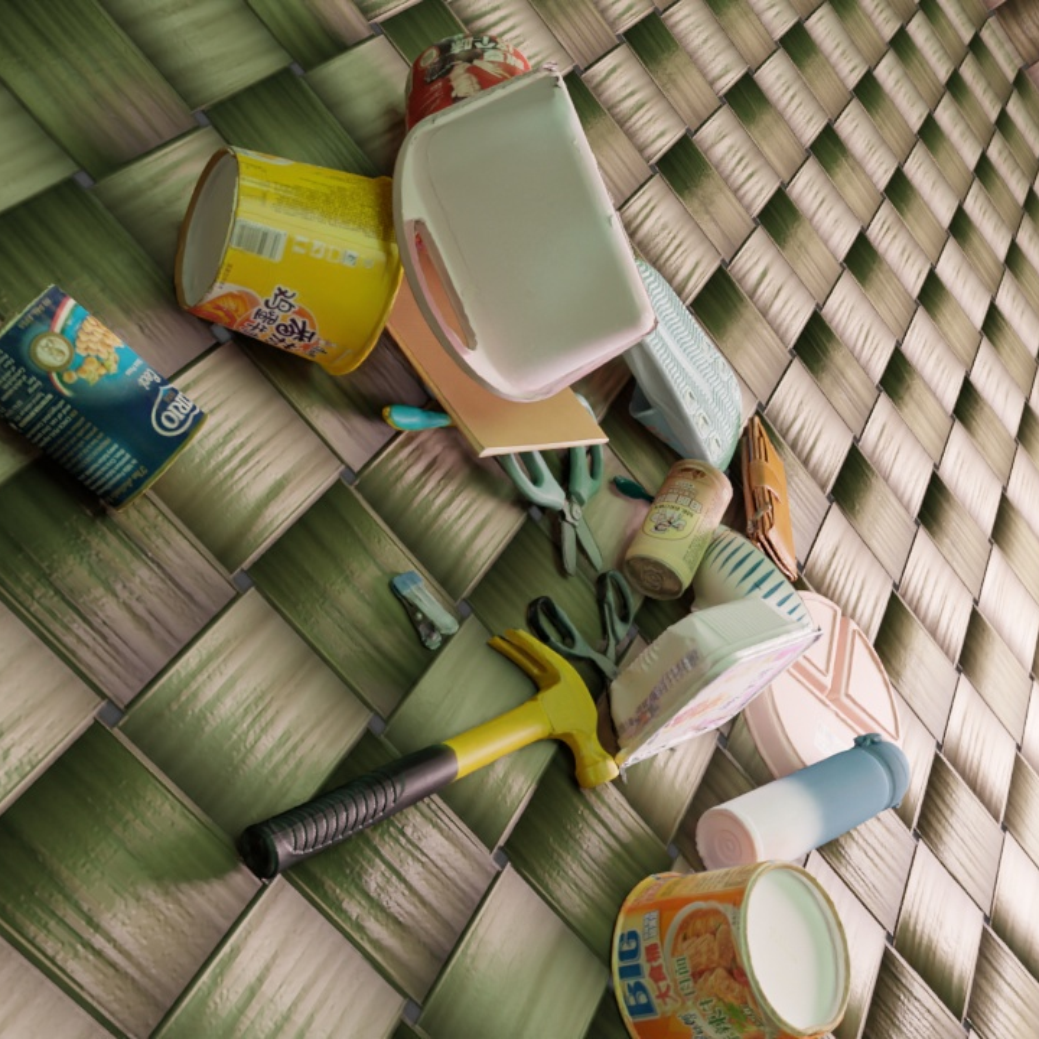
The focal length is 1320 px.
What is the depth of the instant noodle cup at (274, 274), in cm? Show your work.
Edge pixels: (178, 238), (400, 281)
Real size across the line of sight ≈ 14.8 cm
Apparent size = √((400 − 178)² + (281 − 238)²) = 226 px
Depth = focal length × real size / apparent size = 1320 × 14.8 / 226 = 86.4 cm
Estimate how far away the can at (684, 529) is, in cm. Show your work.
Edge pixels: (711, 465), (645, 596)
Real size across the line of sight ≈ 12.3 cm
Apparent size = √((711 − 645)² + (596 − 465)²) = 147 px
Depth = focal length × real size / apparent size = 1320 × 12.3 / 147 = 110.4 cm
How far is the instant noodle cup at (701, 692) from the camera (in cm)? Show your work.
Edge pixels: (615, 762), (790, 617)
Real size across the line of sight ≈ 17.5 cm
Apparent size = √((790 − 615)² + (762 − 617)²) = 227 px
Depth = focal length × real size / apparent size = 1320 × 17.5 / 227 = 101.8 cm
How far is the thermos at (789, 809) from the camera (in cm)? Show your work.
Edge pixels: (701, 860), (907, 759)
Real size across the line of sight ≈ 18.8 cm
Apparent size = √((907 − 701)² + (860 − 759)²) = 229 px
Depth = focal length × real size / apparent size = 1320 × 18.8 / 229 = 108.4 cm
